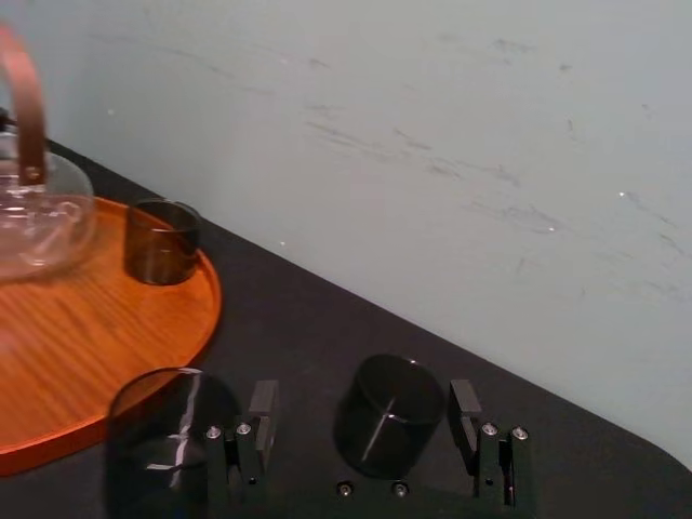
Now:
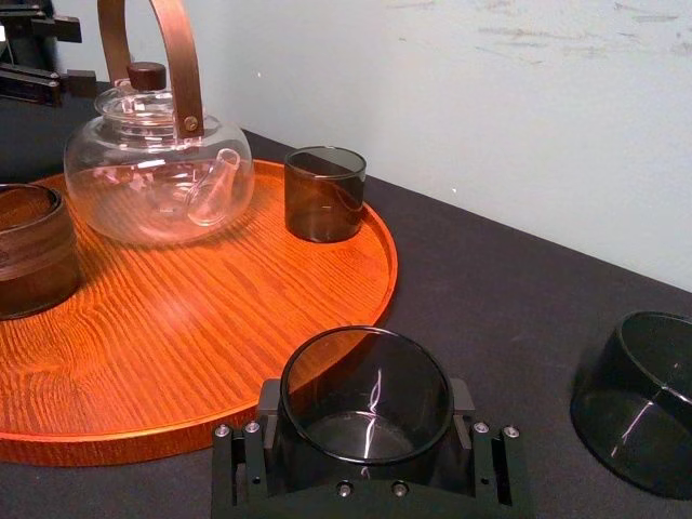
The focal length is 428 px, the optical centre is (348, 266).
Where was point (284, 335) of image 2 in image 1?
[110, 370]
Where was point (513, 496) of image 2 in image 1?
on the gripper
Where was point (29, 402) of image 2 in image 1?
out of view
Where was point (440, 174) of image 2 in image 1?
[272, 229]
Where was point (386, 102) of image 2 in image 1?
[230, 161]
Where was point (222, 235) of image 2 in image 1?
[56, 273]
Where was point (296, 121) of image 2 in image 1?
[146, 161]
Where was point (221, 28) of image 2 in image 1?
[73, 59]
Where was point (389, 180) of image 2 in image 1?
[230, 227]
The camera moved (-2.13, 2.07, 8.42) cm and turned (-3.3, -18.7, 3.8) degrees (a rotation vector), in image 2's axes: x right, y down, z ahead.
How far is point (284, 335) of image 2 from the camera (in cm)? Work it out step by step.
Same point in image 1: (110, 370)
Lens distortion: small
With the camera's turn undone = (110, 370) rotated by (3.3, 18.7, -3.8) degrees = (277, 344)
Disparity in y = 344 − 335 = 9 px, too small to triangulate
Depth by eye ≈ 26.4 cm
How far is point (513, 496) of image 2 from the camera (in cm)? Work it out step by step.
Same point in image 1: it moves with the camera, so can't triangulate
Depth by eye ≈ 13.5 cm
